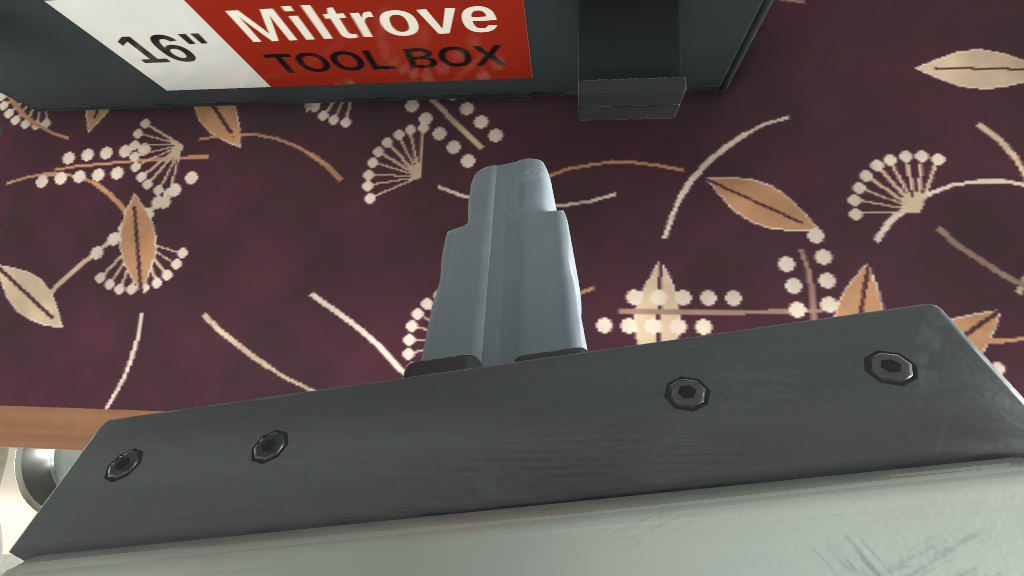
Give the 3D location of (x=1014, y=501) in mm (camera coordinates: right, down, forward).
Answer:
(41, 17, 43)

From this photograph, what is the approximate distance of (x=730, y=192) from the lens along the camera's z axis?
0.270 metres

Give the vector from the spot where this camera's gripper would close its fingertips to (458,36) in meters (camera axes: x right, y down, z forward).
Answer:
(-0.025, -0.086, 0.090)

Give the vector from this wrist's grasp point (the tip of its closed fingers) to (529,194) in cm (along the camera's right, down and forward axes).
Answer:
(0.3, 0.4, -2.3)

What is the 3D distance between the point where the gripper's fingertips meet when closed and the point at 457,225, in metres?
0.135

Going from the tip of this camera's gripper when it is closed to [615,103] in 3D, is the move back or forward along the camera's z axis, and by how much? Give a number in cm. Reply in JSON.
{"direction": "forward", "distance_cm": 3.9}

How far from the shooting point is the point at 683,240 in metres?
0.268

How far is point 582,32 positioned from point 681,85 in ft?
0.140

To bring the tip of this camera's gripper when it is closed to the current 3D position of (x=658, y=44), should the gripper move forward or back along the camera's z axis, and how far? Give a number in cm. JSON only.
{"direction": "forward", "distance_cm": 4.1}

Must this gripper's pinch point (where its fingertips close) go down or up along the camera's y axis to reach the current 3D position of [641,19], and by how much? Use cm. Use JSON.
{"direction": "up", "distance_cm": 7.0}

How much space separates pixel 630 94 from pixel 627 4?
39 mm

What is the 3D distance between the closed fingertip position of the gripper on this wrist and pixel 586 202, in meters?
0.133

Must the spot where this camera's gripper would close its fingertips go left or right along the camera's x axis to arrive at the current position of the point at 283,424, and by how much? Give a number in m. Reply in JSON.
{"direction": "left", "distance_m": 0.030}

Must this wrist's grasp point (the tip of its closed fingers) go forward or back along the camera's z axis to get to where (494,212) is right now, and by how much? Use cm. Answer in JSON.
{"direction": "back", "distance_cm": 2.5}

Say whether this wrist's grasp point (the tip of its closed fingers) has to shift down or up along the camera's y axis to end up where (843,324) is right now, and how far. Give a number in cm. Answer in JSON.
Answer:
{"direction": "down", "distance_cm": 3.0}

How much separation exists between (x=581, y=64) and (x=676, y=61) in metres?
0.033

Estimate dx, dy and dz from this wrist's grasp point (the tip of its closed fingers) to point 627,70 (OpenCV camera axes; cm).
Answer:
(4.0, -5.1, 4.0)

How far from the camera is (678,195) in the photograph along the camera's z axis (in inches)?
10.73

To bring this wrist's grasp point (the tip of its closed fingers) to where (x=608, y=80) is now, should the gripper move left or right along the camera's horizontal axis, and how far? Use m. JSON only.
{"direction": "right", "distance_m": 0.032}

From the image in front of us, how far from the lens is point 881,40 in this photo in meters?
0.276
